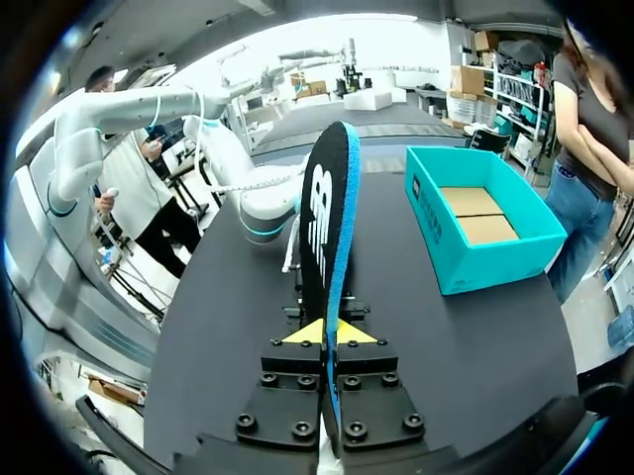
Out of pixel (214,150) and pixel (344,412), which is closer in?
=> Pixel (344,412)
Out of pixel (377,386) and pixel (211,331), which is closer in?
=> Pixel (377,386)
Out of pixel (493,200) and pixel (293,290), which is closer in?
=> Pixel (293,290)
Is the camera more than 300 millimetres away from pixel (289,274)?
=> Yes
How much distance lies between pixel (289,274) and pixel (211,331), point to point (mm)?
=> About 221 millimetres
